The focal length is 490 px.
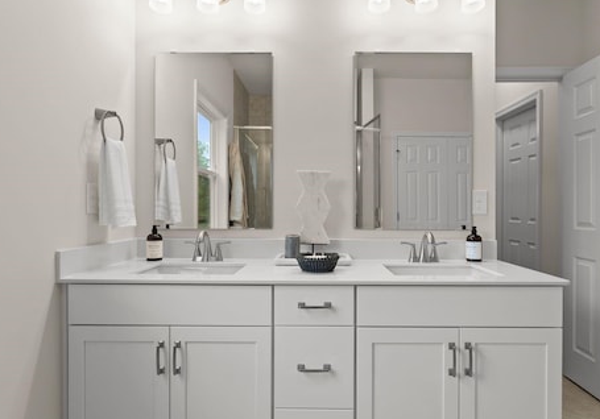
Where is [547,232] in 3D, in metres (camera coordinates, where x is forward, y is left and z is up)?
(3.40, -1.75, -0.16)

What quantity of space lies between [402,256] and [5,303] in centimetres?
161

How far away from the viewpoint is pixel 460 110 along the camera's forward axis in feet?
7.74

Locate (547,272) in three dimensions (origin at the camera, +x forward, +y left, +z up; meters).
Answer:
(3.44, -1.77, -0.45)

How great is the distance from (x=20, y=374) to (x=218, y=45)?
5.43 ft

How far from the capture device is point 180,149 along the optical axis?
242 cm

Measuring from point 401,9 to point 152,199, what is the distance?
1530 mm

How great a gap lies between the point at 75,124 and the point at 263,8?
104 cm

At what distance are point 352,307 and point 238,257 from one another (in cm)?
85

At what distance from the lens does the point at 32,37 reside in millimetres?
1615

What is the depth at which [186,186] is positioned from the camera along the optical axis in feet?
7.93

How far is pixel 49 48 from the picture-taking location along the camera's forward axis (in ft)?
5.62

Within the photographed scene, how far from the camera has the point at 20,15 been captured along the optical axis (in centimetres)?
156

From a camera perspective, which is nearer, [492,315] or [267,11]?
[492,315]

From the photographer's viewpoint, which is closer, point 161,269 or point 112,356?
point 112,356

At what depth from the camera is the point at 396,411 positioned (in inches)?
66.9

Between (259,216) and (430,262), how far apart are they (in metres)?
0.85

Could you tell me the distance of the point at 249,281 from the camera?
1.73 metres

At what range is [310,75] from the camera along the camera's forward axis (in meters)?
2.41

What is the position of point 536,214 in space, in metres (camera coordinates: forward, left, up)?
(3.50, -1.71, -0.03)
